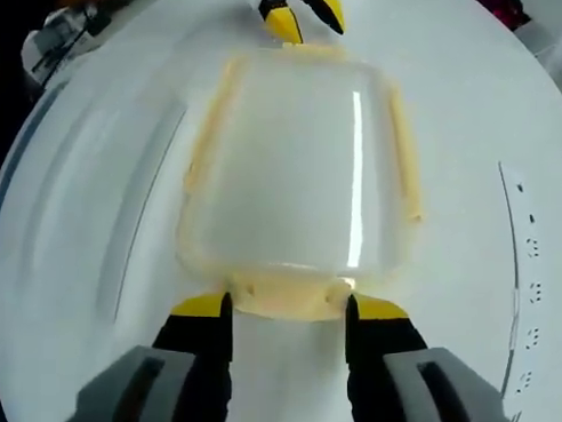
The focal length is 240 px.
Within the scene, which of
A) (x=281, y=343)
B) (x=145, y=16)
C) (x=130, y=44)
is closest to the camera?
(x=281, y=343)

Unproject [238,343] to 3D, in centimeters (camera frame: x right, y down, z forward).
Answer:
(-2.4, 7.4, 11.8)

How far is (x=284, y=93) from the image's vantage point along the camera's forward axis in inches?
7.30

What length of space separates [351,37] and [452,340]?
32.2cm

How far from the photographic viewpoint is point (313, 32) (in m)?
0.23

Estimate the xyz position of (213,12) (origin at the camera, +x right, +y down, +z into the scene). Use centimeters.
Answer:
(-10.8, -30.0, 26.4)

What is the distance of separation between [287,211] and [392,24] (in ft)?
1.13

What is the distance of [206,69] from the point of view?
20.1 centimetres

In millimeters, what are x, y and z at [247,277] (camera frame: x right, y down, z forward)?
(-19, 37, 131)

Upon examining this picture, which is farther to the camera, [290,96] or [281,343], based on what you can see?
[290,96]

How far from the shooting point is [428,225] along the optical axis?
0.14 meters

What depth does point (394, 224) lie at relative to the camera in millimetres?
143

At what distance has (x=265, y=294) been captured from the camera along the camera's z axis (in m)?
0.13

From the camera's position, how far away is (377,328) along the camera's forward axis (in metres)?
0.08

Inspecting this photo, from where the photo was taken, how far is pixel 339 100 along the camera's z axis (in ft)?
0.60

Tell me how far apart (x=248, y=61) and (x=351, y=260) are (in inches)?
8.03

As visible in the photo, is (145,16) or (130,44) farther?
(145,16)

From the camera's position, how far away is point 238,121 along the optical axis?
0.569 ft

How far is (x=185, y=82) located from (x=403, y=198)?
0.702 feet

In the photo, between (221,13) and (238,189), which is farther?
(221,13)

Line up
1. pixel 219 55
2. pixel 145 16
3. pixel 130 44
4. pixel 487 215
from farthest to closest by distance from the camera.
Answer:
1. pixel 145 16
2. pixel 130 44
3. pixel 219 55
4. pixel 487 215

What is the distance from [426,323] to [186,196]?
17.5cm

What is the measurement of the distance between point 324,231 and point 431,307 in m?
0.09
